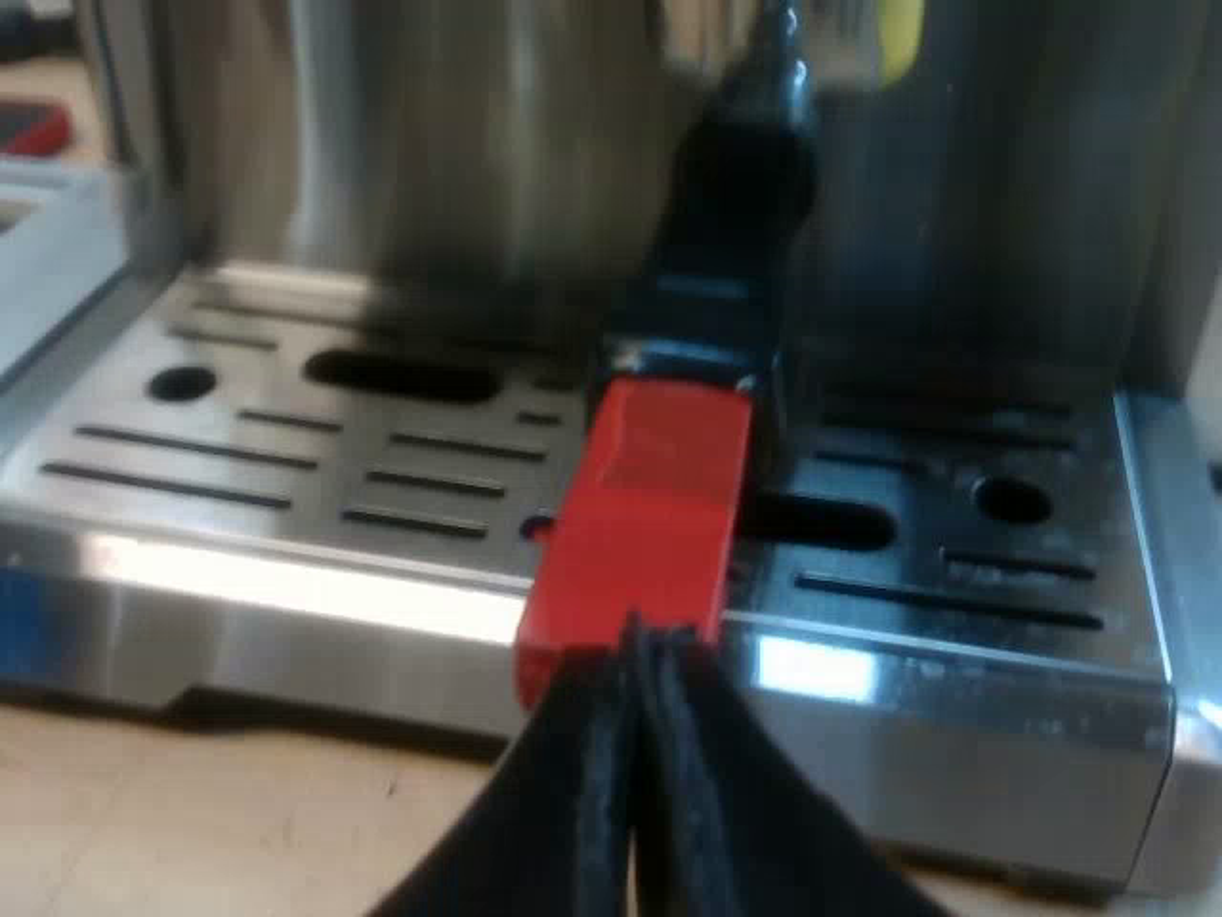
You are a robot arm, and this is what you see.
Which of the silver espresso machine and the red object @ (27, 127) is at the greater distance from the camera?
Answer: the red object
